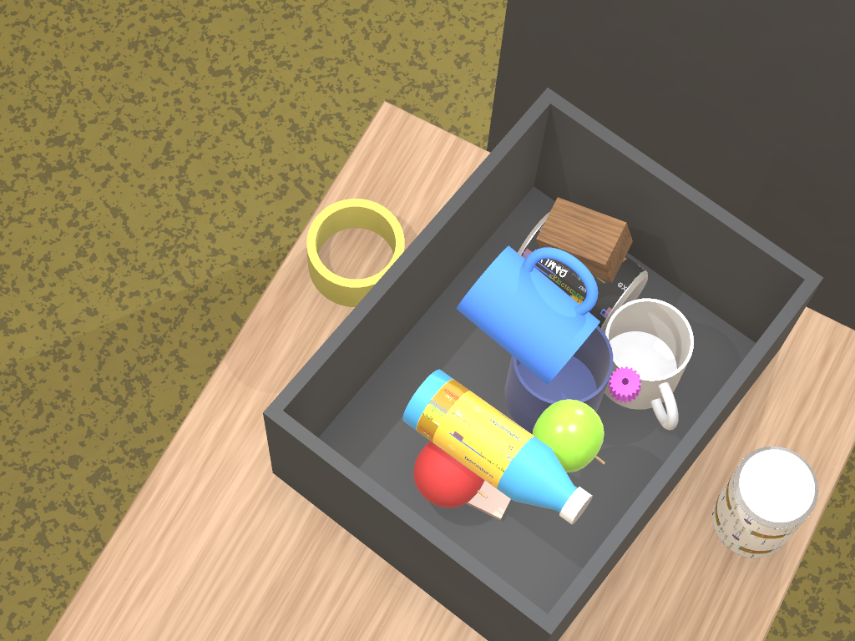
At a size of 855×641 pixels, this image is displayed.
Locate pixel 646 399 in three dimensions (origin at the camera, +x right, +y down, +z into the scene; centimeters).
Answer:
(20.4, 7.3, 161.9)

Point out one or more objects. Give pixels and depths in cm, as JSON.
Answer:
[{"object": "block", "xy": [587, 237], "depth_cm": 157.8}, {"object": "mug", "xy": [532, 310], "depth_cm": 149.8}]

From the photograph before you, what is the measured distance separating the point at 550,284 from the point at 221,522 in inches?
14.71

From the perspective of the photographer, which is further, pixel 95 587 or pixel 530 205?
pixel 530 205

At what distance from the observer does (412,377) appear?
164.9 cm

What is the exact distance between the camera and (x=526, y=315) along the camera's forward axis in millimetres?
1498

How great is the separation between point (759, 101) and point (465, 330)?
602mm

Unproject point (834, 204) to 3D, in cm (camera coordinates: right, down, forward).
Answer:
(51.0, -14.5, 218.4)

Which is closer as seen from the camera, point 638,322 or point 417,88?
point 638,322

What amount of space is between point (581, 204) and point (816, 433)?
1.025ft

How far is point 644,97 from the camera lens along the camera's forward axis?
219.0 cm

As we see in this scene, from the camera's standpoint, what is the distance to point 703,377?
1.659 m

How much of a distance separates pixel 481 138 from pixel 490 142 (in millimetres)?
89

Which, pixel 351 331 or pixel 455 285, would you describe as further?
pixel 455 285

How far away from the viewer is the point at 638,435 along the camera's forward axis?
1635 millimetres

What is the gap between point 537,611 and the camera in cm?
140.0

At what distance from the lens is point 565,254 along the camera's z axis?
4.908ft

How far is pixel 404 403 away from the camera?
1.639 m
